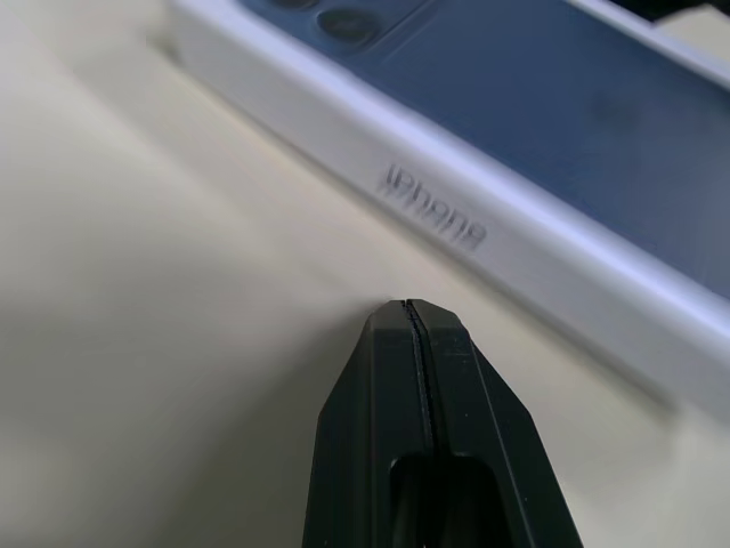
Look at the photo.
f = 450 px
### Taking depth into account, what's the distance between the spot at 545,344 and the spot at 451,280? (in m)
About 0.026 m.

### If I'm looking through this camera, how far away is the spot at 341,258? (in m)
About 0.104 m.

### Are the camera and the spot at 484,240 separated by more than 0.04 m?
Yes.

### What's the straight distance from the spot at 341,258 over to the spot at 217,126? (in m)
About 0.046 m.

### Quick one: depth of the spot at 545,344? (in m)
About 0.101 m.

